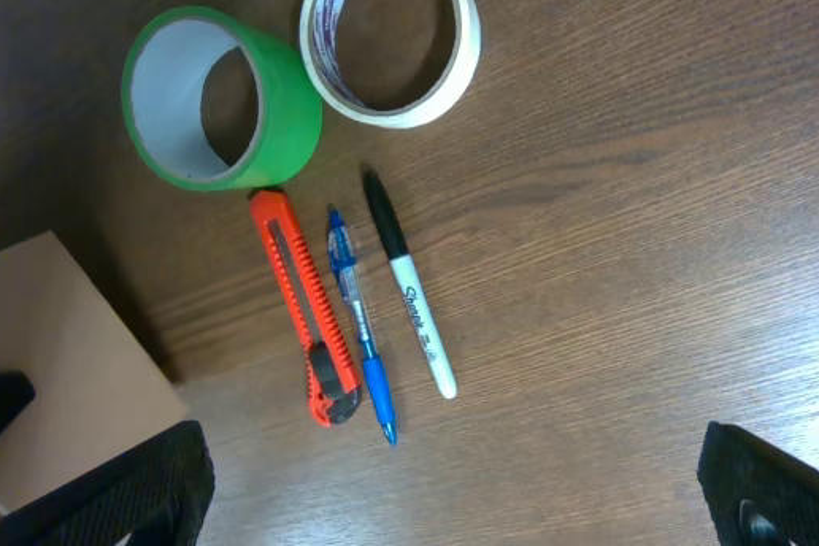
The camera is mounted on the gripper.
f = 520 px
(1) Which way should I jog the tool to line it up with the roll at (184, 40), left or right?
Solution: Left.
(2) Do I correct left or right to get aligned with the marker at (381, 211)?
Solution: Left.
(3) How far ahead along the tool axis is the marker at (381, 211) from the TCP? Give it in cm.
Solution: ~20.2cm.
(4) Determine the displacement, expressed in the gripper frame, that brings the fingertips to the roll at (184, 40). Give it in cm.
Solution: Left by 14.8cm; up by 6.4cm; forward by 22.2cm.
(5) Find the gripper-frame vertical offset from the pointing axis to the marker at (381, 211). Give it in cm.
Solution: Down by 2.5cm.
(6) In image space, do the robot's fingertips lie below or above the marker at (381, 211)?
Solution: Below.
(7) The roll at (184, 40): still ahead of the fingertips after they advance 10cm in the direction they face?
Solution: Yes.
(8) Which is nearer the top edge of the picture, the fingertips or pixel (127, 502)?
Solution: The fingertips.
